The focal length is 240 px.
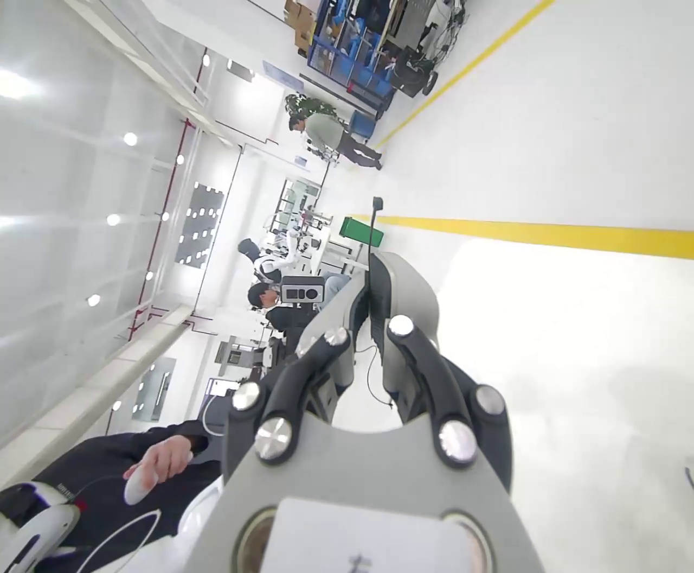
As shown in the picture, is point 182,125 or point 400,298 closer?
point 400,298

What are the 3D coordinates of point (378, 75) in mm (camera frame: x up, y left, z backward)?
(3134, -178, -3935)

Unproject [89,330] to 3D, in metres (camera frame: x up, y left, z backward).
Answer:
(-1.210, 5.420, -4.709)

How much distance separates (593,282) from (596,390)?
0.408 ft

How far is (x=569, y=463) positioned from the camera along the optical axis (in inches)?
10.35

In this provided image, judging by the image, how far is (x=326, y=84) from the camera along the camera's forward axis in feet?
13.900

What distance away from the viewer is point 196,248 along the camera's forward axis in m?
6.410

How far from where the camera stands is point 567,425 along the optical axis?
27.4 centimetres

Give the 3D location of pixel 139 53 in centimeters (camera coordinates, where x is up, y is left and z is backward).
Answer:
(344.7, 366.8, -386.7)

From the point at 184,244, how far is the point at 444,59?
6.930m

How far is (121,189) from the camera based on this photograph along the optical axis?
4.738 metres

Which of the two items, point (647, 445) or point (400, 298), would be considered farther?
point (647, 445)

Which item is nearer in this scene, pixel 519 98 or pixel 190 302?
pixel 519 98

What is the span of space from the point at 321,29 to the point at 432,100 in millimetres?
2410

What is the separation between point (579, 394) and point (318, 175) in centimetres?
729.2

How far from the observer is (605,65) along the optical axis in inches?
41.92

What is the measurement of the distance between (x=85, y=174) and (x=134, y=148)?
1.100m

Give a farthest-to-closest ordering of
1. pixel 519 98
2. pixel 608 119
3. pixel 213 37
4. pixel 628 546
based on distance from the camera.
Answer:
pixel 213 37 > pixel 519 98 > pixel 608 119 > pixel 628 546

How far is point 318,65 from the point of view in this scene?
401.9 cm

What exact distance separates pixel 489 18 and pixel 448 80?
52.0 centimetres

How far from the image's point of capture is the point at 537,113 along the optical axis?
1.329m

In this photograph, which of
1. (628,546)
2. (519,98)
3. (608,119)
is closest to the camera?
(628,546)

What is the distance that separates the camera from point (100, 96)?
3.927m
